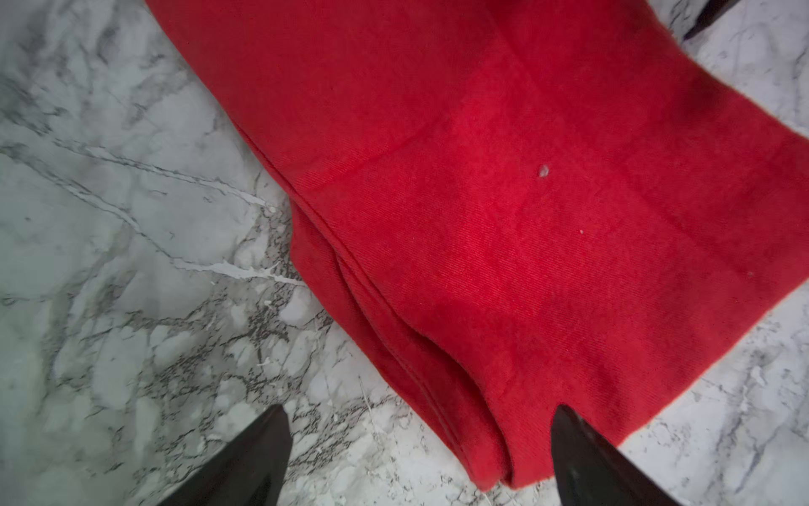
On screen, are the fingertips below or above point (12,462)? Above.
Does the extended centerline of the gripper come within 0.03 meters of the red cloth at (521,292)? No.
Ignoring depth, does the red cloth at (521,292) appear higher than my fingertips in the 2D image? Yes.
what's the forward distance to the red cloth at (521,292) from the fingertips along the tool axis 8 centimeters.
